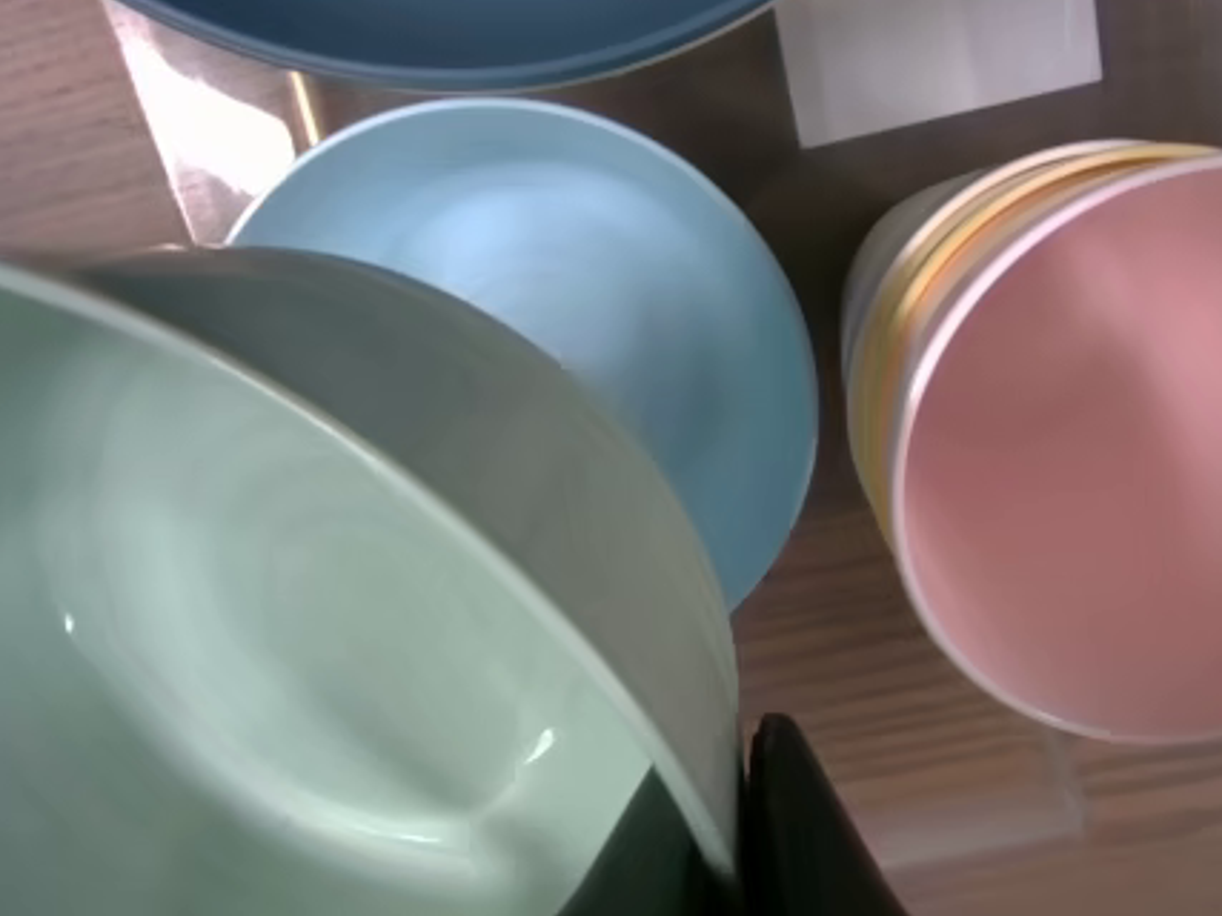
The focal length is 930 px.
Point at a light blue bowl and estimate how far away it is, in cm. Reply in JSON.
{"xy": [510, 198], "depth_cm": 21.9}
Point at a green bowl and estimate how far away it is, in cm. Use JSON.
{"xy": [281, 642], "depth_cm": 12.1}
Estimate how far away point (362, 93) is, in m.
0.213
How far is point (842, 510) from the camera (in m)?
0.250
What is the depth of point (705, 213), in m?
0.214
